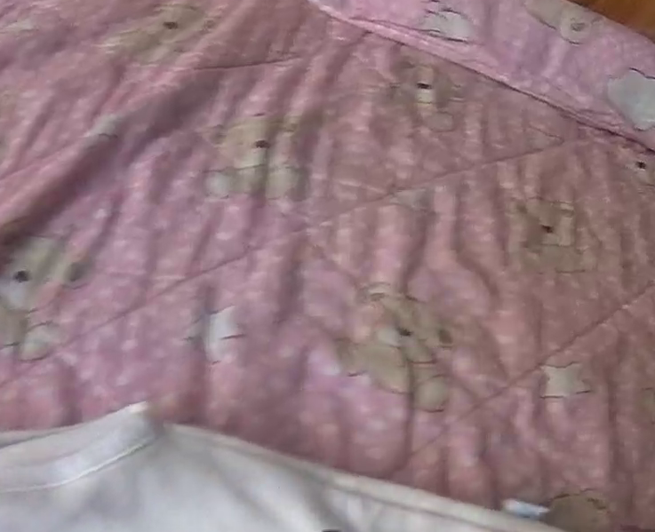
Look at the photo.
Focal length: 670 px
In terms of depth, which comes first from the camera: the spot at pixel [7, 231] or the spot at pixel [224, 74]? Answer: spot at pixel [7, 231]
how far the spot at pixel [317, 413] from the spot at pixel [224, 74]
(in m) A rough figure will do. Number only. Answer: 0.20
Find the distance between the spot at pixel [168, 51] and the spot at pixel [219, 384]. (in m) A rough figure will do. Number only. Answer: 0.20
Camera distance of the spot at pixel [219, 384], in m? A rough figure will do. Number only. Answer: 0.26
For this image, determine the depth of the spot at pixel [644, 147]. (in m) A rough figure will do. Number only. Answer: 0.47
